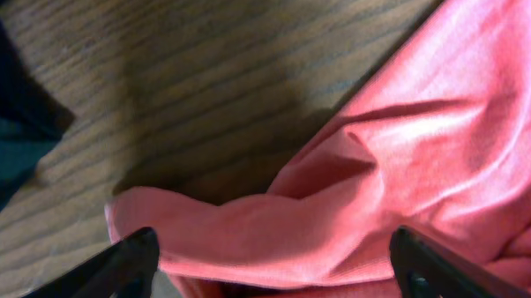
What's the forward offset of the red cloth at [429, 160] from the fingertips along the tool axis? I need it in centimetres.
5.3 cm.
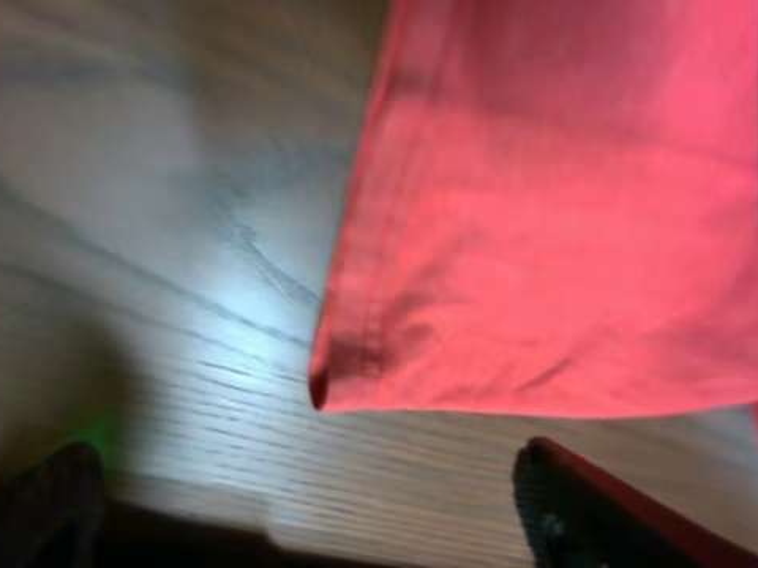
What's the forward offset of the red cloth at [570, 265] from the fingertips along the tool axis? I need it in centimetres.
9.9 cm.
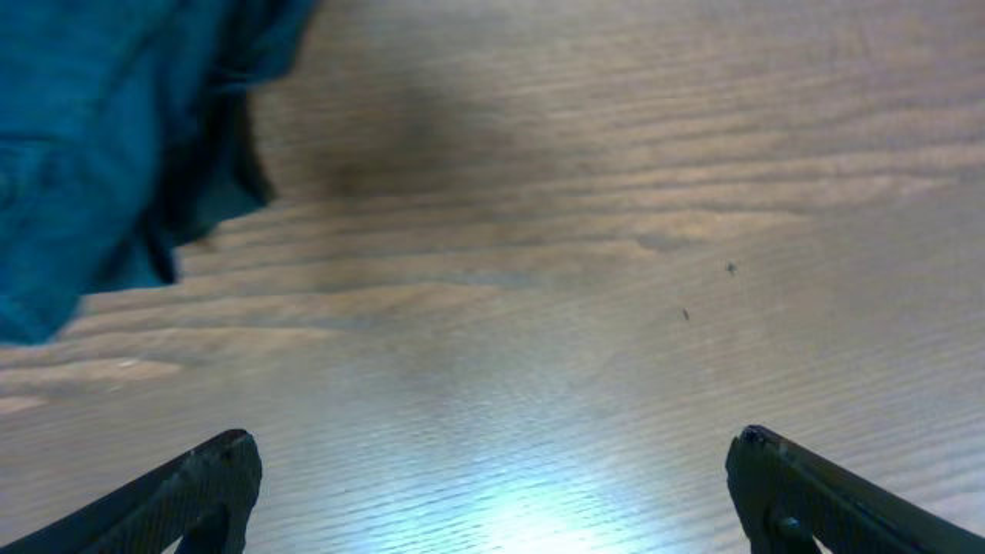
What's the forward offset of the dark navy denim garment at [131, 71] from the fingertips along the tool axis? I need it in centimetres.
10.4 cm.
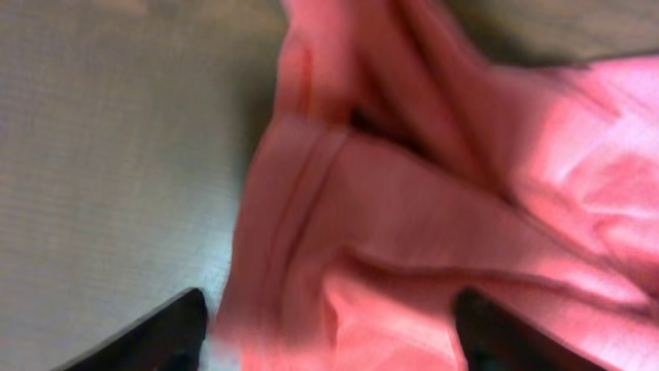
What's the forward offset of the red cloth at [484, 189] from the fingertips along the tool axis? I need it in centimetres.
4.7 cm.
